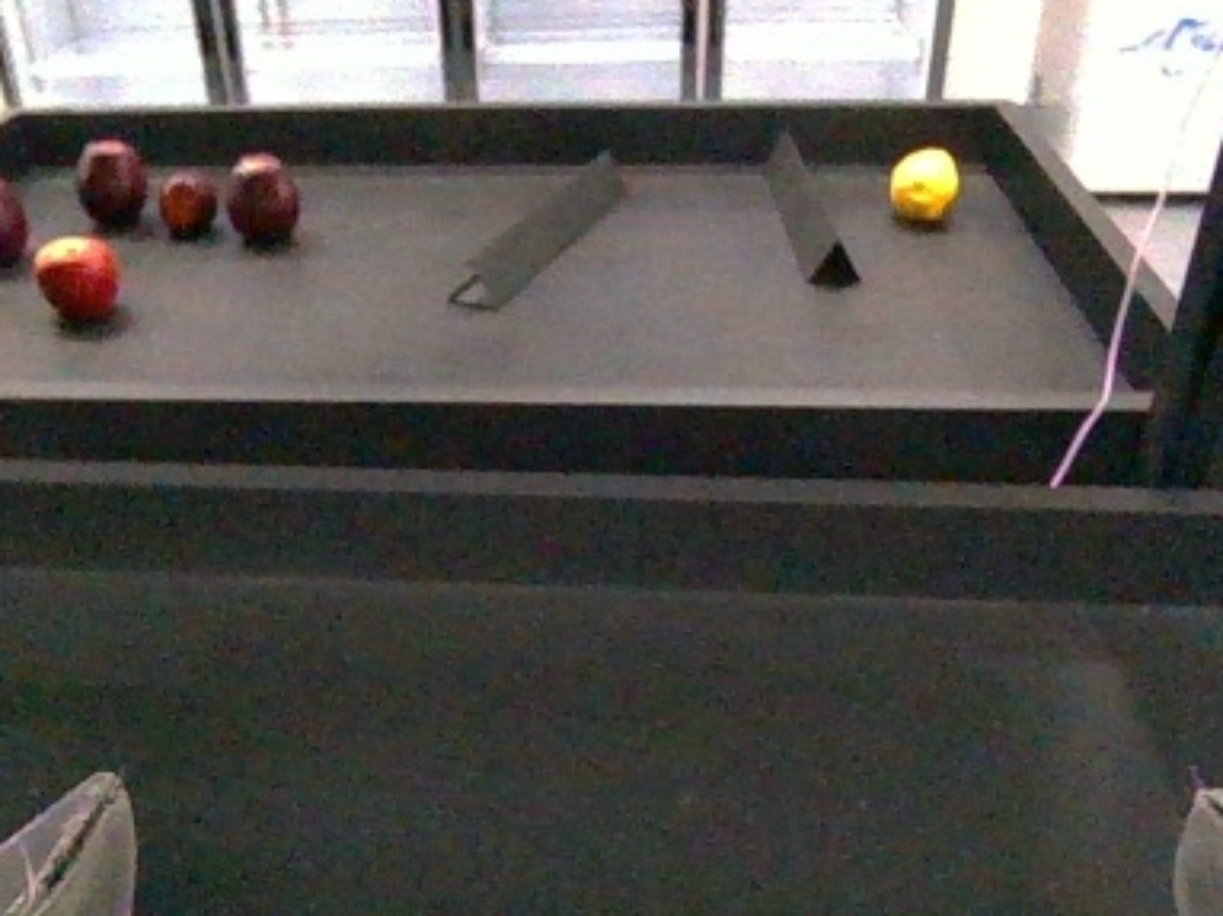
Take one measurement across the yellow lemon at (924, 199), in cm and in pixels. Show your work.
True span ≈ 8.0 cm
Opposite edges: (924, 148), (924, 228)
Span in the image = 228 - 148 = 80 px
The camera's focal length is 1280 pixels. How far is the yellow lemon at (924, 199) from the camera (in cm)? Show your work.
Distance from the camera = focal length · true span / span in the image = 1280 · 8.0 / 80 = 128.0 cm
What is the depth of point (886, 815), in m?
0.649
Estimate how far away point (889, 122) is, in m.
1.444
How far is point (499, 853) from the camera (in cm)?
63.3
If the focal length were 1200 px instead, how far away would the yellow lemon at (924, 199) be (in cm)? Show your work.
Distance from the camera = focal length · true span / span in the image = 1200 · 8.0 / 80 = 120.0 cm
